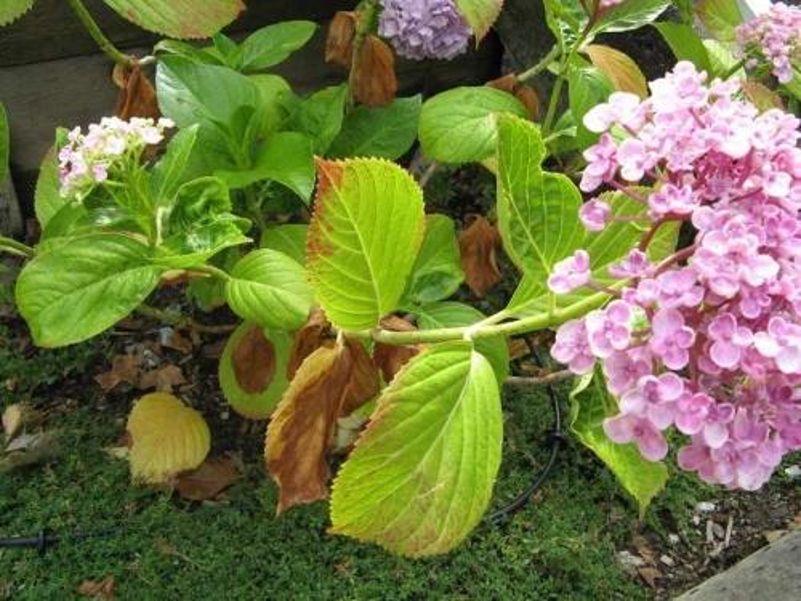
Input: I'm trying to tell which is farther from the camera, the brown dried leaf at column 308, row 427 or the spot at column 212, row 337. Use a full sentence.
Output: Measured from the camera, the farther of the brown dried leaf at column 308, row 427 and the spot at column 212, row 337 is the spot at column 212, row 337.
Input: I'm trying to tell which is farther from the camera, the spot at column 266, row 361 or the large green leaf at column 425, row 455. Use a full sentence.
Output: Measured from the camera, the farther of the spot at column 266, row 361 and the large green leaf at column 425, row 455 is the spot at column 266, row 361.
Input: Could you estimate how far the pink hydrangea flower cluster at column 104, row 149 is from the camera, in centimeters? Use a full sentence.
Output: Seen from the camera, the pink hydrangea flower cluster at column 104, row 149 lies at a depth of 100.1 centimeters.
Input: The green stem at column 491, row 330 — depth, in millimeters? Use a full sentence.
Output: From the viewpoint of this photo, the green stem at column 491, row 330 is 947 millimeters away.
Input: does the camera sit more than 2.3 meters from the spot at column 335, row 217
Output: no
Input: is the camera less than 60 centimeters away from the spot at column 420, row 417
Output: no
